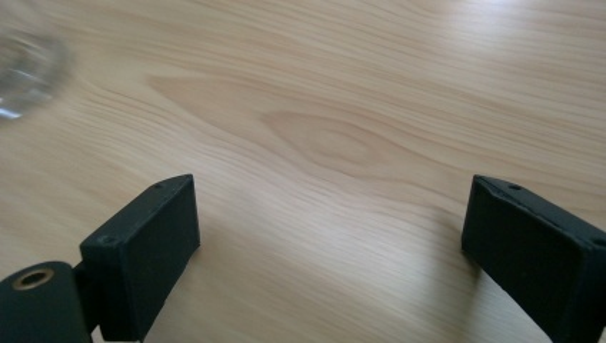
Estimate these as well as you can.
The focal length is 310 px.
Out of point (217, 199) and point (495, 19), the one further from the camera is point (495, 19).
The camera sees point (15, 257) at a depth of 99 mm.
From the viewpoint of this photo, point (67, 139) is 121 mm away.
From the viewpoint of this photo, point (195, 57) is 142 mm away.
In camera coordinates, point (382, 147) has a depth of 117 mm.
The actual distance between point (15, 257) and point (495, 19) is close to 221 mm.
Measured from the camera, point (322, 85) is 133 mm away.
